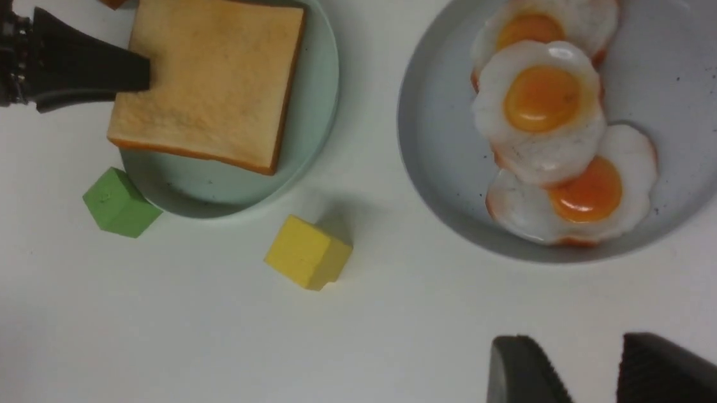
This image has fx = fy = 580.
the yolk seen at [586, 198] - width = 1.0 inches
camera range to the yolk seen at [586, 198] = 12.3 inches
